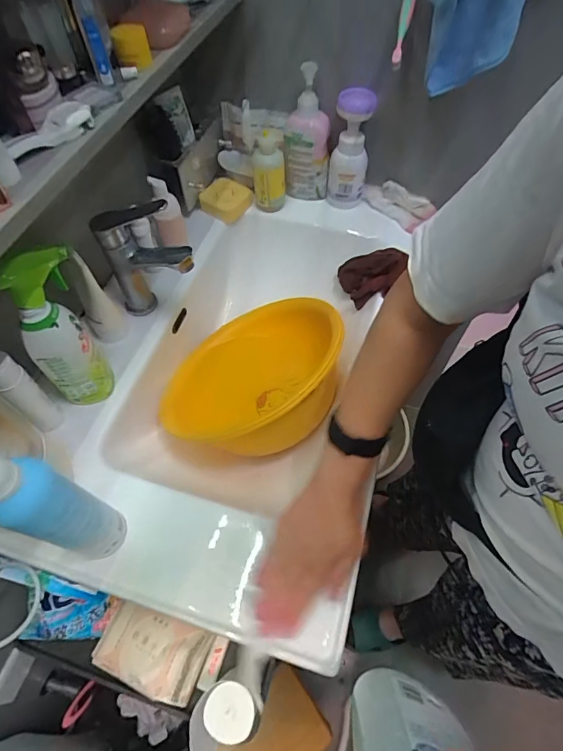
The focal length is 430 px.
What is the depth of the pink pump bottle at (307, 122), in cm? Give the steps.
Endpoints: (307, 61), (307, 200)
Physical span ~ 25.8 cm
Span in pixels = 200 - 61 = 139 px
Depth = focal length * physical span / span in pixels = 430 * 25.8 / 139 = 79.8 cm
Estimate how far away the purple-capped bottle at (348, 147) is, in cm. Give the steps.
Endpoints: (360, 86), (341, 208)
Physical span ~ 22.9 cm
Span in pixels = sqrt((360 - 341)**2 + (208 - 86)**2) = 123 px
Depth = focal length * physical span / span in pixels = 430 * 22.9 / 123 = 80.1 cm
